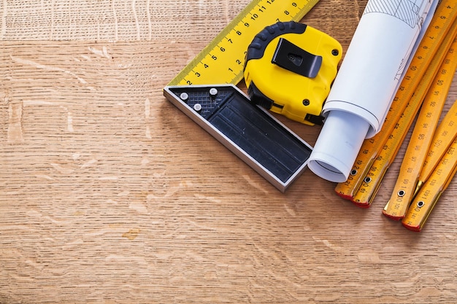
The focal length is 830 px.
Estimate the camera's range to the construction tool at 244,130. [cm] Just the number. 69.3
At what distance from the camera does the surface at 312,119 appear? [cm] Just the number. 69.7
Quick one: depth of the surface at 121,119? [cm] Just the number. 70.4
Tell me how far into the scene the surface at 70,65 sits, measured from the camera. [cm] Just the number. 71.8
